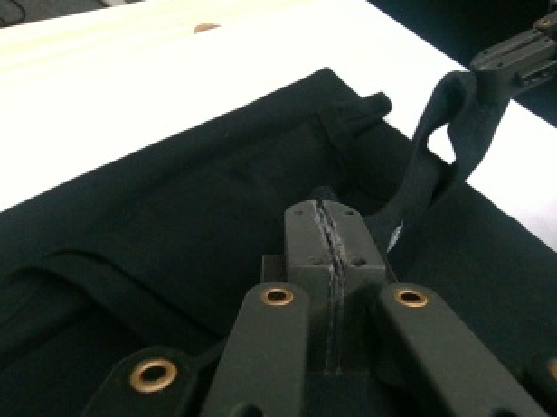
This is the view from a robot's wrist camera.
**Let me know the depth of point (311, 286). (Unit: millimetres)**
82 millimeters

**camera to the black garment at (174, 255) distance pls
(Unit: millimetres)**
233 millimeters

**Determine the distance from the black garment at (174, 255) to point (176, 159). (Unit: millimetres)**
75 millimeters

